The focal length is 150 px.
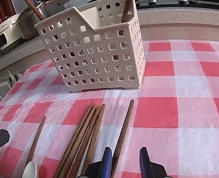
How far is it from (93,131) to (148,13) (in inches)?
12.68

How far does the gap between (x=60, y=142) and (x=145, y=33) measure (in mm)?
351

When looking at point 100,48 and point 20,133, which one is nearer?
point 100,48

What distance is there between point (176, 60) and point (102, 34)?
174mm

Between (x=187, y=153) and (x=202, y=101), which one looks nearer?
(x=187, y=153)

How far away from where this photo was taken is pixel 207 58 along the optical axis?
0.883 feet

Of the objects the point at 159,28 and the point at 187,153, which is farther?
the point at 159,28

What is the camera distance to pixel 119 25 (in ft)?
0.584

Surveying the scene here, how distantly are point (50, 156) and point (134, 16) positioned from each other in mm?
234

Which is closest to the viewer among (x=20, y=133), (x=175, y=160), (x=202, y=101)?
(x=175, y=160)

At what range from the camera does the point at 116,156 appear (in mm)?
151

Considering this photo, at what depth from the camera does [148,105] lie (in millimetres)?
201

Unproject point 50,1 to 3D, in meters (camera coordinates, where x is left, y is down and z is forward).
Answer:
(0.341, -0.507, 0.697)

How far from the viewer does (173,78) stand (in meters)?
0.237

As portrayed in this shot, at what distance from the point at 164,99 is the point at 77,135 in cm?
13.1

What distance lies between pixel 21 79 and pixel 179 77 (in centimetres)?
52.0

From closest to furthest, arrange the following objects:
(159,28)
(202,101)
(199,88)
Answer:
(202,101) < (199,88) < (159,28)

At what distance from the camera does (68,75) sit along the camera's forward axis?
0.261 m

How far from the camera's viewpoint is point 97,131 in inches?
7.40

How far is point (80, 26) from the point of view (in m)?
0.195

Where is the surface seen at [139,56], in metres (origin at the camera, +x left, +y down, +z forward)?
(-0.045, -0.053, 0.230)

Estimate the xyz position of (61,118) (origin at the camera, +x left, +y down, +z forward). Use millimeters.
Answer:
(79, 46, 233)

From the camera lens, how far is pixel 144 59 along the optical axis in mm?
275
